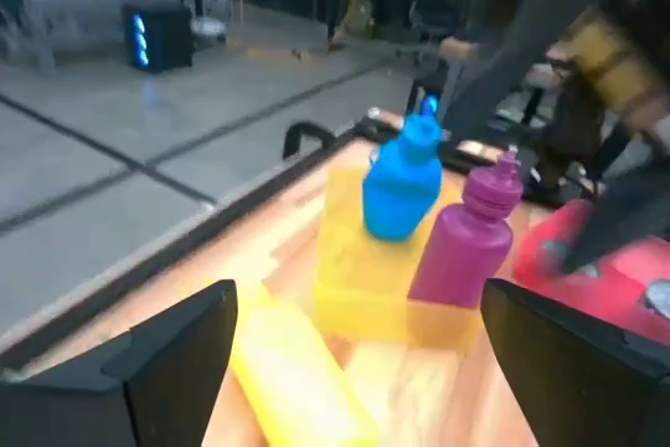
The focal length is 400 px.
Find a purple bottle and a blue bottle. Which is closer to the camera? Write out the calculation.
Purple bottle: at (469, 243), depth ≈ 35.1 cm
Blue bottle: at (403, 178), depth ≈ 47.6 cm
Depths: 35.1 < 47.6
Closer to the camera: purple bottle
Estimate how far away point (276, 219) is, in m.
0.56
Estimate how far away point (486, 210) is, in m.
0.34
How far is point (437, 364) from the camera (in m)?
0.41
